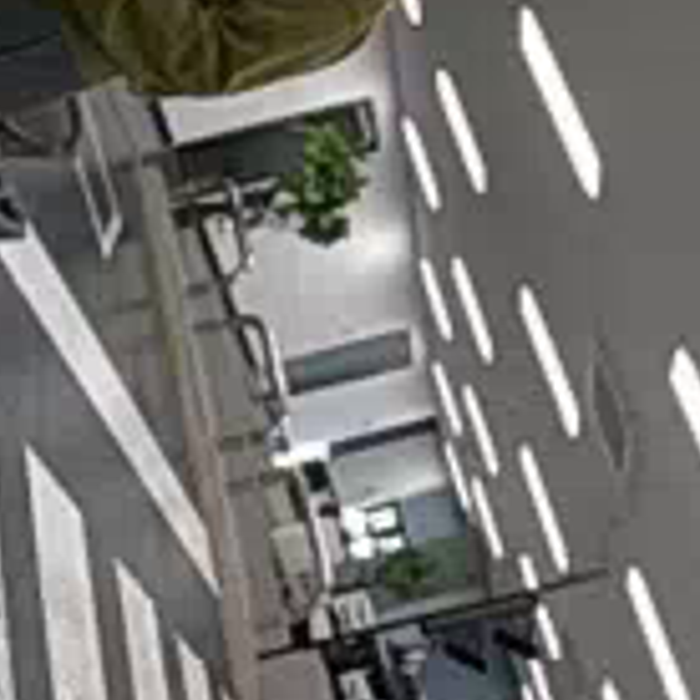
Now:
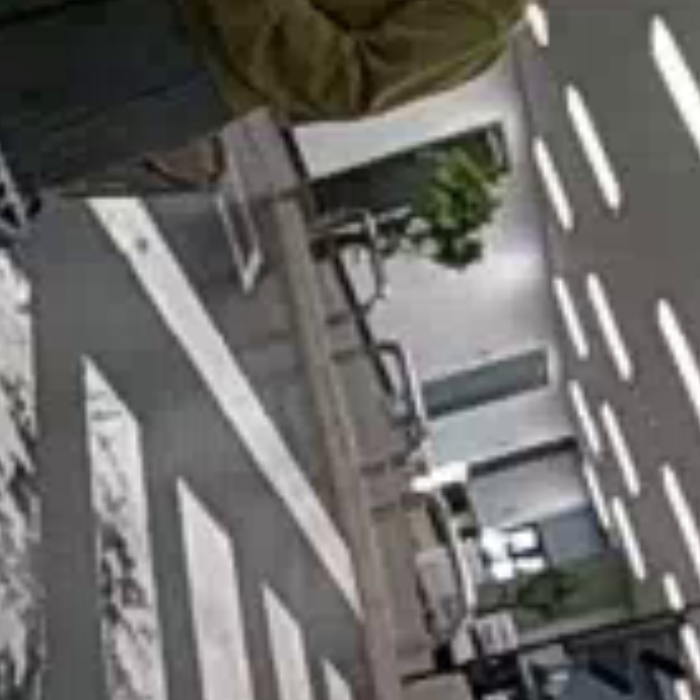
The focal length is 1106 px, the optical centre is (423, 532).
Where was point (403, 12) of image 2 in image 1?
out of view
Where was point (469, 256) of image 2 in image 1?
[335, 232]
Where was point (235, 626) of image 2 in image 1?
[86, 601]
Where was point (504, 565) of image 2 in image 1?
[363, 544]
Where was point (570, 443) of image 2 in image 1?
[432, 424]
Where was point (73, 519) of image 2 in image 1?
out of view
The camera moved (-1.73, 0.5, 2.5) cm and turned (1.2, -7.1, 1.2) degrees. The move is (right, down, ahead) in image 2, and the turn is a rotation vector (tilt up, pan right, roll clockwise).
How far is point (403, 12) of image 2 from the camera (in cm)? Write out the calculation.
Match in image 1: out of view, so can't triangulate
Estimated depth ≈ 154.8 cm
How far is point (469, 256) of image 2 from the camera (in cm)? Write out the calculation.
Match in image 1: (335, 232)
Lens distortion: small
With the camera's turn undone = (335, 232) rotated by (-1.2, 7.1, -1.2) degrees = (466, 258)
Shift in x = 466 − 469 = -3 px, too small to triangulate
Estimated depth ≈ 809.4 cm
